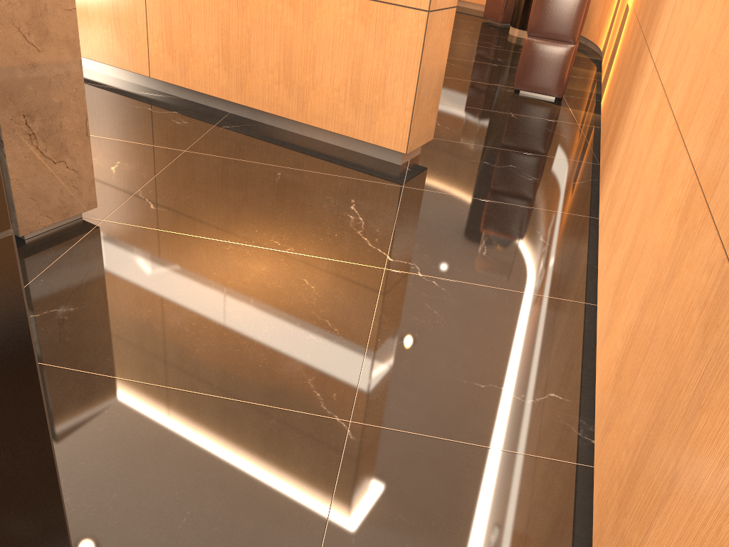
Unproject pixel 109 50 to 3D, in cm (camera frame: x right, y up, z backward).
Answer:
(-193, 169, -479)

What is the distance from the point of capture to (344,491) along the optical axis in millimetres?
1765

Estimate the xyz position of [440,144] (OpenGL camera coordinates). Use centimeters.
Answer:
(54, 91, -446)

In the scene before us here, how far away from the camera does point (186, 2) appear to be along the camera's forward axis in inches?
168

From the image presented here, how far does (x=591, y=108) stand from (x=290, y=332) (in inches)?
181

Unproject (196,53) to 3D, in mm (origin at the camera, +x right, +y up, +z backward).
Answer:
(-1168, 1530, -4398)

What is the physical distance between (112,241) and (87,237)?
0.37 feet

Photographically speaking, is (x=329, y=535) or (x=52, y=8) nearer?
(x=329, y=535)

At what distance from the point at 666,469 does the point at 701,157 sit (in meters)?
0.80

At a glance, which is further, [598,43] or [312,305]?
[598,43]

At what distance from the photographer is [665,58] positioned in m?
2.57

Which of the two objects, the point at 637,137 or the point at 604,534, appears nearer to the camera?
the point at 604,534

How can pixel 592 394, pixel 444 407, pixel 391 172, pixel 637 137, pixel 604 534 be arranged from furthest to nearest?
1. pixel 391 172
2. pixel 637 137
3. pixel 592 394
4. pixel 444 407
5. pixel 604 534

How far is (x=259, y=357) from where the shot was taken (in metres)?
2.23

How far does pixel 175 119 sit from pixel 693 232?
3.61 meters

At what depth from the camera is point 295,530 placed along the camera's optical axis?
1638 mm

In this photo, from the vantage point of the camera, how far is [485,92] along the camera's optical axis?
5.95 m

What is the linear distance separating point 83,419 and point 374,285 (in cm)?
128

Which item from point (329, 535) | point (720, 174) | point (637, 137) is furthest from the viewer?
point (637, 137)

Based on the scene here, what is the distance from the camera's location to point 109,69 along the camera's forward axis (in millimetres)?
4949

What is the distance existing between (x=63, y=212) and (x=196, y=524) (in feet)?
5.66

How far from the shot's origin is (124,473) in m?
1.73

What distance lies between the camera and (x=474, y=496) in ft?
5.92
